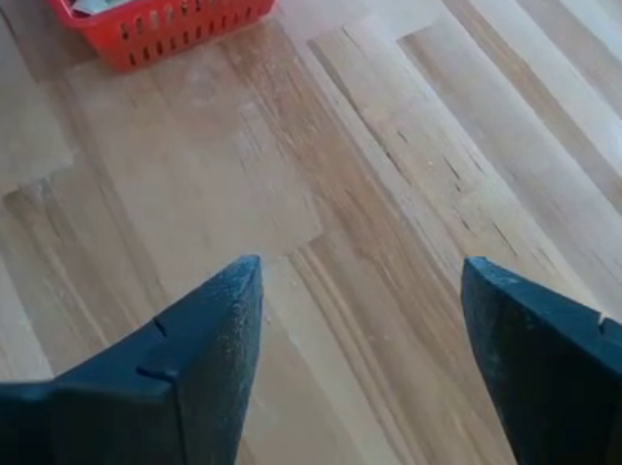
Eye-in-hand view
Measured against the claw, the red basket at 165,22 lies left.
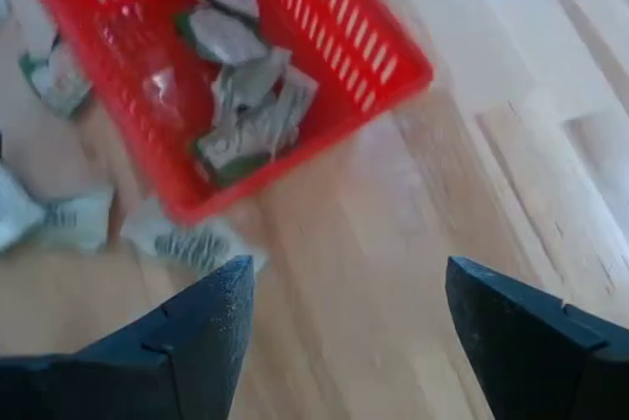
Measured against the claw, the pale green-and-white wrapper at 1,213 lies left.
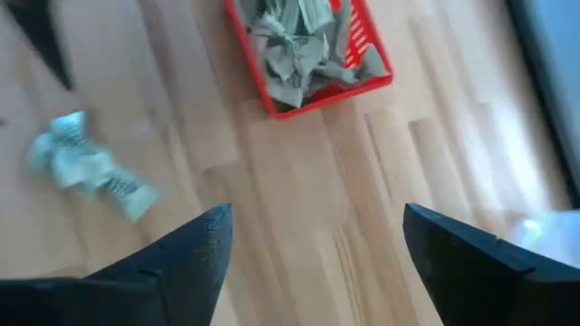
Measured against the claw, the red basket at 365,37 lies right.
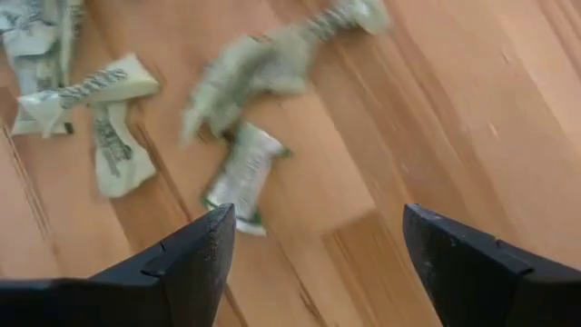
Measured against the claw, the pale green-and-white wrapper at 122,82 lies left.
